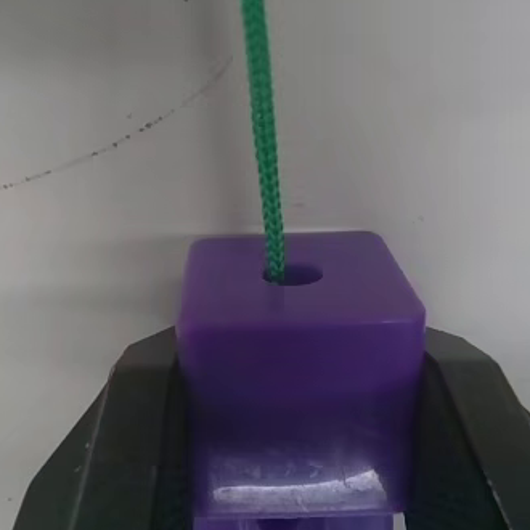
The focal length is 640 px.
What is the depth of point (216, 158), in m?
0.09
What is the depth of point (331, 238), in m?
0.09
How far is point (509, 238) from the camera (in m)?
0.09
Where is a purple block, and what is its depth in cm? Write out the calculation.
Location: (302, 373)
Opposite edges: (187, 380), (418, 370)
Apparent size = sqrt((418 - 187)^2 + (380 - 370)^2) = 231 px
Actual size ≈ 2.8 cm
Depth = focal length * actual size / apparent size = 640 * 2.8 / 231 = 7.8 cm
